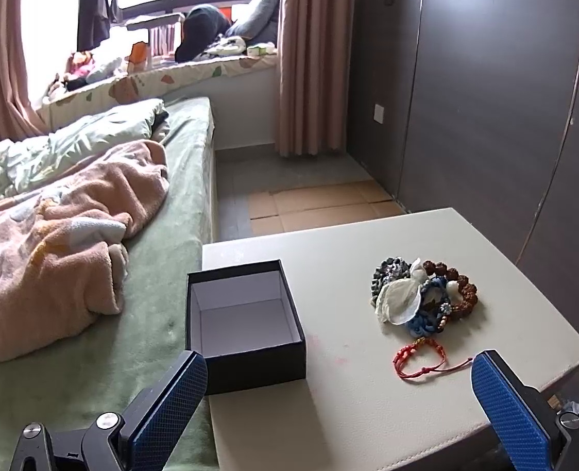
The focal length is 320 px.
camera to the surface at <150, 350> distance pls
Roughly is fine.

Maybe 12 inches.

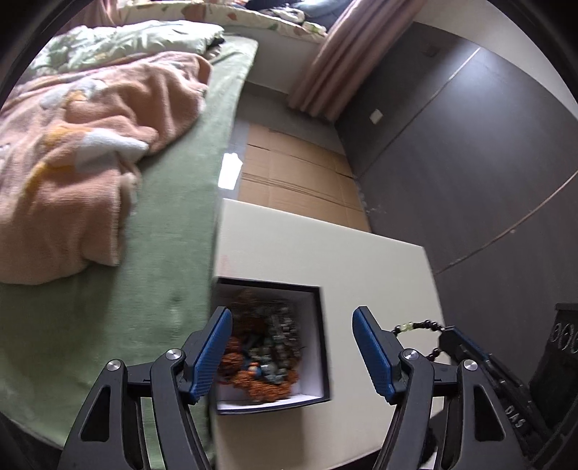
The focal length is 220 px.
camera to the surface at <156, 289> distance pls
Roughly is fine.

Maybe 8 inches.

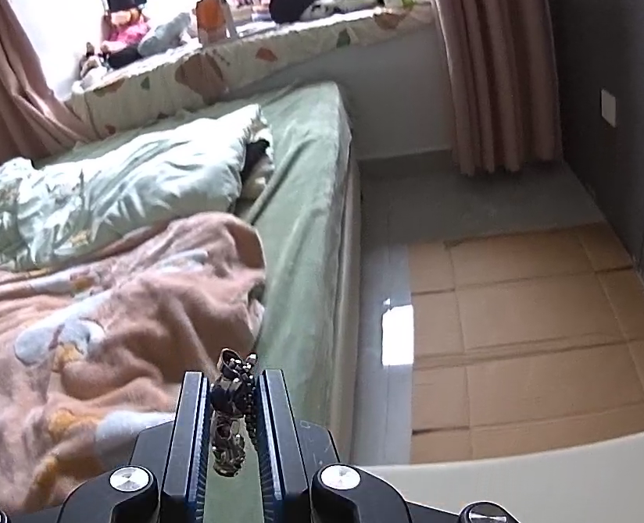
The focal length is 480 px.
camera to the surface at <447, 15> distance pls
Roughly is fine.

Maybe 53 inches.

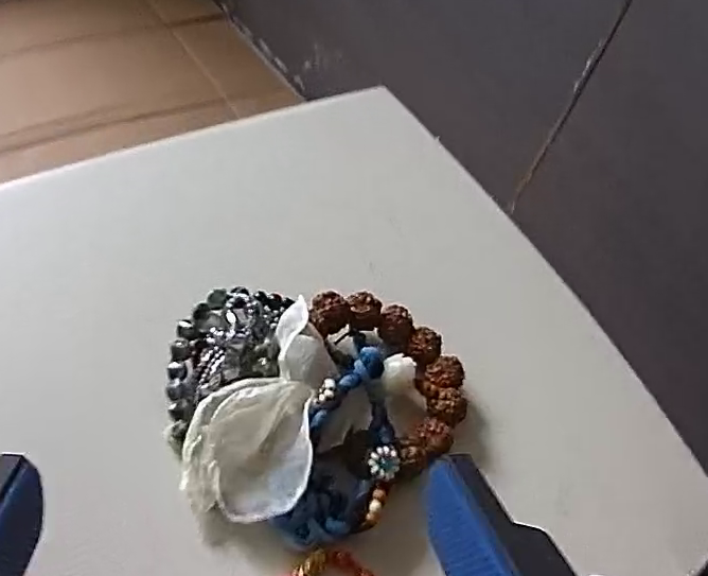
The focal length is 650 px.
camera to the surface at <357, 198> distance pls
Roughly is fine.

Maybe 15 inches.

